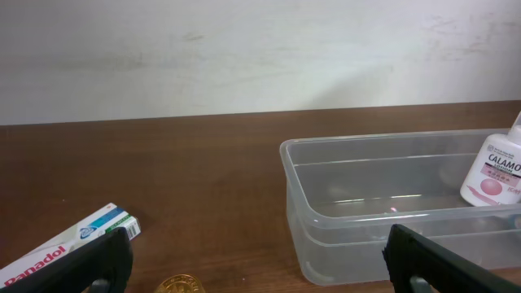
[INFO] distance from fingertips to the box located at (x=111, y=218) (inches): 10.7
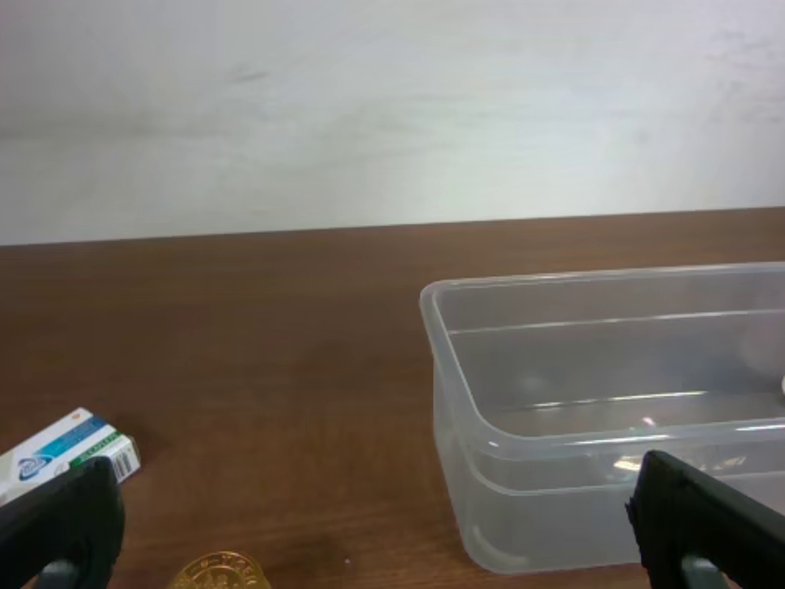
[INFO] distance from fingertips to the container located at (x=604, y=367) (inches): 11.5
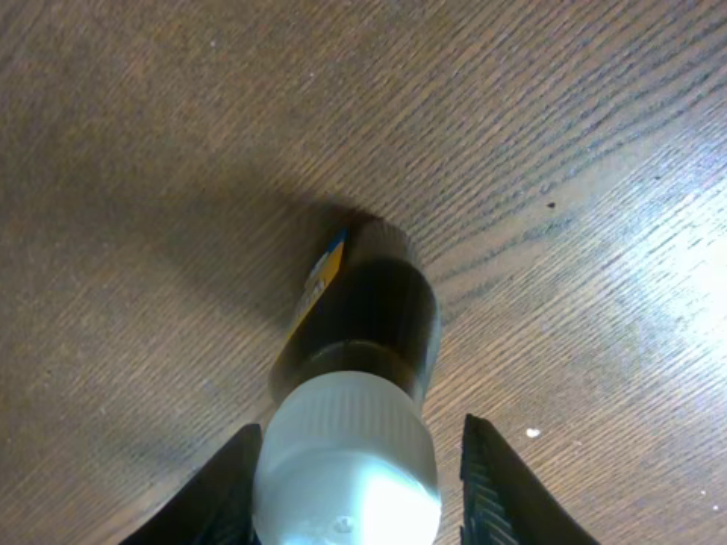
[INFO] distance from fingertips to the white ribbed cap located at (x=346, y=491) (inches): 1.0
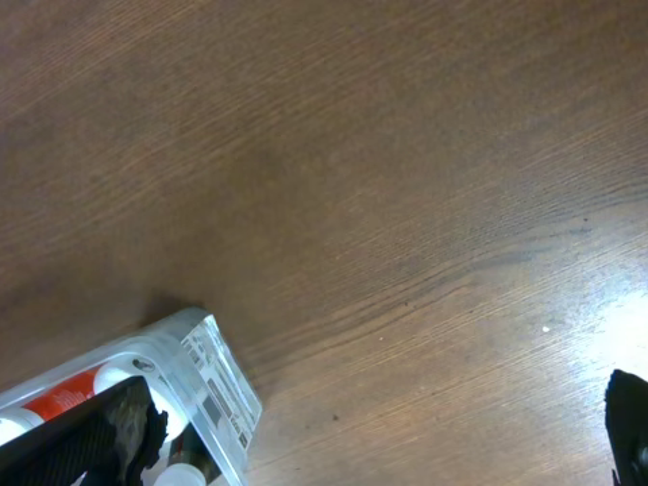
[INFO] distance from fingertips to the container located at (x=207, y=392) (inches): 9.1
